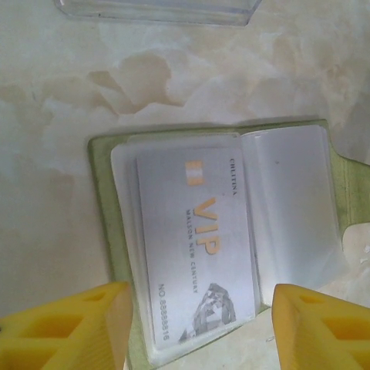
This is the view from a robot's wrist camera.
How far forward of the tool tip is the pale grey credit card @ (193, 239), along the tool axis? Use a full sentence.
In the gripper's forward direction, the gap from the tips to the pale grey credit card @ (193, 239) measures 47 millimetres.
